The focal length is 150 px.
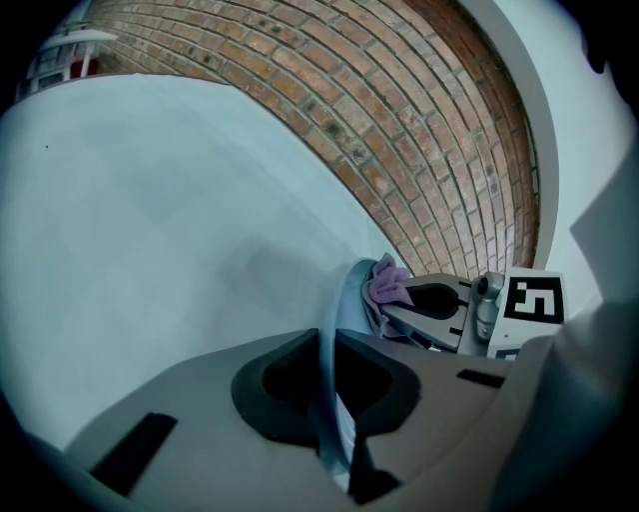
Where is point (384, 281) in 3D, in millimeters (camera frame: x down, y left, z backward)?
(34, -81, -178)

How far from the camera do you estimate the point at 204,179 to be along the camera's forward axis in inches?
4.03

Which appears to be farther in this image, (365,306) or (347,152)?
(347,152)

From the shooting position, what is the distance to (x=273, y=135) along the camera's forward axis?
0.788 ft

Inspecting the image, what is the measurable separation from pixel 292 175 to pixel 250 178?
0.086 metres

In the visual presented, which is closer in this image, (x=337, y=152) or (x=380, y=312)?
(x=380, y=312)

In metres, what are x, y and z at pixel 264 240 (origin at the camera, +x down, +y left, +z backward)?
(-0.012, 0.047, -0.124)

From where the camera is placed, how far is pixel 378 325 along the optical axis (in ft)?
0.529

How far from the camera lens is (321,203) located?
0.240 meters

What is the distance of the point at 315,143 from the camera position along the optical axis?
35.9cm

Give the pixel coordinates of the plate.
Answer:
[339, 321]

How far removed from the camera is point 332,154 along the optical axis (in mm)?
372

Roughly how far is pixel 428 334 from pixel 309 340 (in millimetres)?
118

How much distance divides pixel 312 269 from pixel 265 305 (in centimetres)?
6.4

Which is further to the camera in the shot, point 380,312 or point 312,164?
point 312,164

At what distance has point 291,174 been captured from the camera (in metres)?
0.213

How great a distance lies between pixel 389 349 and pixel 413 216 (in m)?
0.495

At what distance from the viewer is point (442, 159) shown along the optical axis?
316 mm
